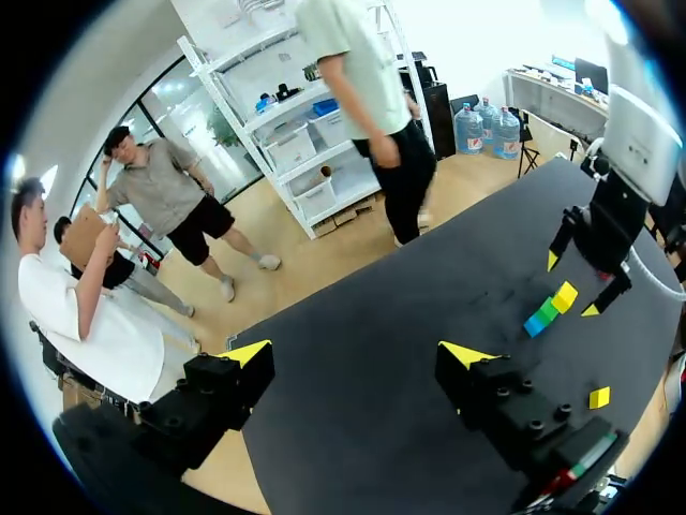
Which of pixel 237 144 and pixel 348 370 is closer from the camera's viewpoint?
pixel 348 370

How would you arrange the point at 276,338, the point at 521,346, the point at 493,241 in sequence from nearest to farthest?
the point at 521,346, the point at 493,241, the point at 276,338

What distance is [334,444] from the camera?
0.286 metres

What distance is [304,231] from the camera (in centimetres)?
179.6

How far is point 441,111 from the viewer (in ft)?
4.616

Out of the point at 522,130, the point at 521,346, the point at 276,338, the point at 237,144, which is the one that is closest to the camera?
the point at 521,346

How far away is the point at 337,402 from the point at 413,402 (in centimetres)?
12.8

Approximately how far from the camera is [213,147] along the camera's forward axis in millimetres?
2193

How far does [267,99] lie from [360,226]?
1.119 m

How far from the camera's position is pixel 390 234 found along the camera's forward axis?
1484mm

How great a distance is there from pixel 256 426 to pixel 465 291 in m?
0.486

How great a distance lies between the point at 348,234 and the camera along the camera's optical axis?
5.298 feet

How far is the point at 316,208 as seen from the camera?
157.6cm

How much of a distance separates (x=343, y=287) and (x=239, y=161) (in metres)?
2.891

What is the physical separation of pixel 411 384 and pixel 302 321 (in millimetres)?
249

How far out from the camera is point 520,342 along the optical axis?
0.917ft

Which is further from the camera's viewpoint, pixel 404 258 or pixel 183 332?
pixel 183 332

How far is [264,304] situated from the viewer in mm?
1511

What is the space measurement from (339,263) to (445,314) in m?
1.162

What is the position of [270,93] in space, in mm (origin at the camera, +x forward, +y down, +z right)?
(1200, -1201, -591)

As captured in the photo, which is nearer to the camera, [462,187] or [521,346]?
[521,346]

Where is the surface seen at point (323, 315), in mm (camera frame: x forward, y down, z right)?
(441, 108, -61)

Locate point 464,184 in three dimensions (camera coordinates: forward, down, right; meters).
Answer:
(1.515, -0.602, 0.857)
